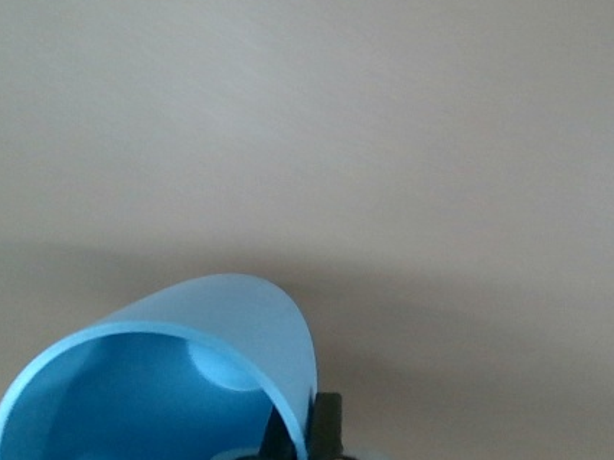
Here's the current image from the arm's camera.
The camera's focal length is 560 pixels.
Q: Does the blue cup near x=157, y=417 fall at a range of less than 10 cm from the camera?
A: No
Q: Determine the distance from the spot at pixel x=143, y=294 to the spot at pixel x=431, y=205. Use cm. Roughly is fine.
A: 16 cm
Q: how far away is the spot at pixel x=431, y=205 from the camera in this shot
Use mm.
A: 300 mm
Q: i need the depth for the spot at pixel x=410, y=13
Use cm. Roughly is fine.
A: 28 cm
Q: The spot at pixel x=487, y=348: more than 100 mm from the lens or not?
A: Yes
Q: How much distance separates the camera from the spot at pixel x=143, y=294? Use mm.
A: 296 mm
